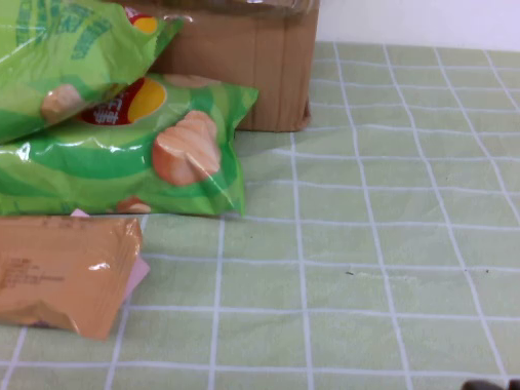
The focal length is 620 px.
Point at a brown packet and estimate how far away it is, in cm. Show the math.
Pixel: (27, 271)
Edge pixels: (32, 323), (35, 217)
Apparent span = √((35 − 32)² + (323 − 217)²) = 106 px
Actual span ≈ 5.4 cm
Depth = focal length × actual span ÷ apparent span = 620 × 5.4 ÷ 106 = 31.6 cm
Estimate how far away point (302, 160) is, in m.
0.45
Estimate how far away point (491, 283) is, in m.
0.36
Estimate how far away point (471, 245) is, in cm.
38.5
